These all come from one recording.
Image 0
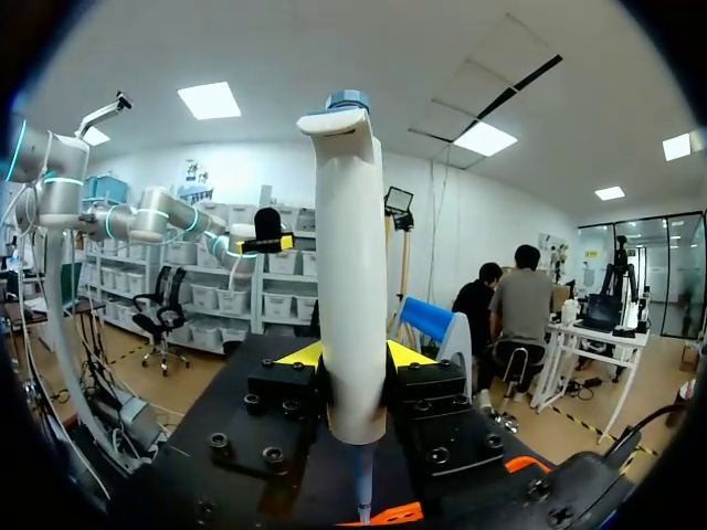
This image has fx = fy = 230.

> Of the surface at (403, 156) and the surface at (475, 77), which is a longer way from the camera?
the surface at (403, 156)
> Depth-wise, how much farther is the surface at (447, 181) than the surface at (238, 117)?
around 104cm
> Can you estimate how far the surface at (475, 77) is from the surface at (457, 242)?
around 220cm
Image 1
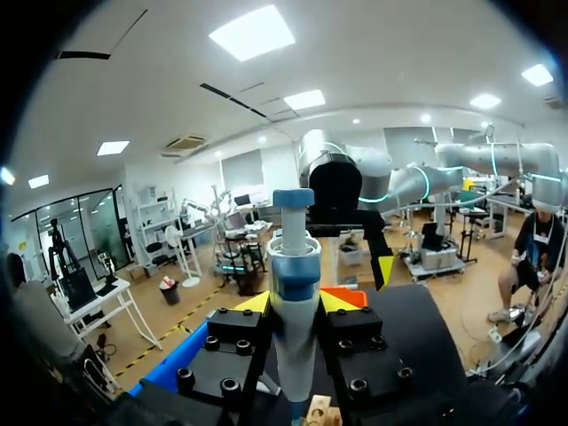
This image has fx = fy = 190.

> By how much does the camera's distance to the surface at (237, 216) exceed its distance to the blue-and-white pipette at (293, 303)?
around 232cm
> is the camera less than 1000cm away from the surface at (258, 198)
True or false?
true
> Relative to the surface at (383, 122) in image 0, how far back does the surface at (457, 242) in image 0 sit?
around 86cm
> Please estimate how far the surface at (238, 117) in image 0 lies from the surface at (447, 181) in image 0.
around 286cm
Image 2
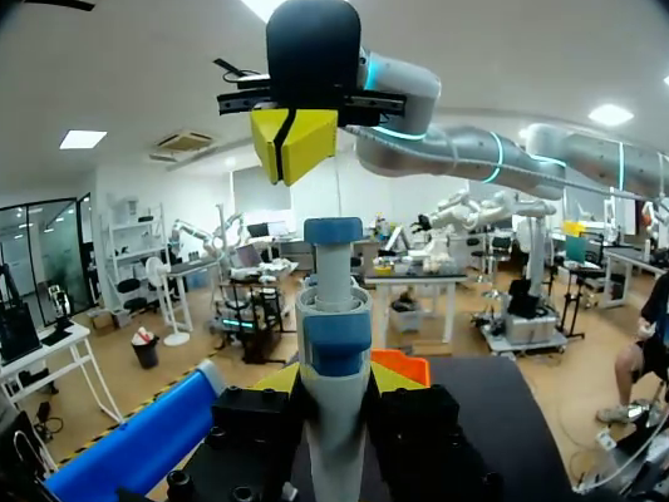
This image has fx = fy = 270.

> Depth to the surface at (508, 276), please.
around 391cm
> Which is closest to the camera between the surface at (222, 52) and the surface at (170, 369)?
the surface at (222, 52)
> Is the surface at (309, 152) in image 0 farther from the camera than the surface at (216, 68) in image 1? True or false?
true
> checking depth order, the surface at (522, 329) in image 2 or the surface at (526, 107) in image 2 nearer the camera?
the surface at (522, 329) in image 2
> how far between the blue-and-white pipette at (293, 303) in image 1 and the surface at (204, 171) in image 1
around 639cm
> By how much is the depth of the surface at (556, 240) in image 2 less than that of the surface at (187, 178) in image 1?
121cm
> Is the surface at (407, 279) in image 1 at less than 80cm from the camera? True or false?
false
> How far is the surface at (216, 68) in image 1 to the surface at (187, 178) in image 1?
around 423cm
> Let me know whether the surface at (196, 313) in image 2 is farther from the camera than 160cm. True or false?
true
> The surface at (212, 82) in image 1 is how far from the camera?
around 159cm
